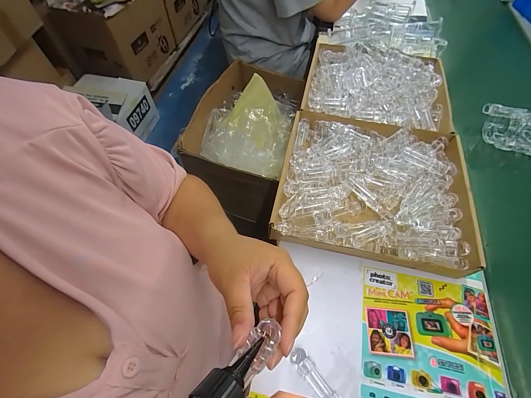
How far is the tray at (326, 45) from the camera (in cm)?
59.8
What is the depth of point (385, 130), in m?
0.430
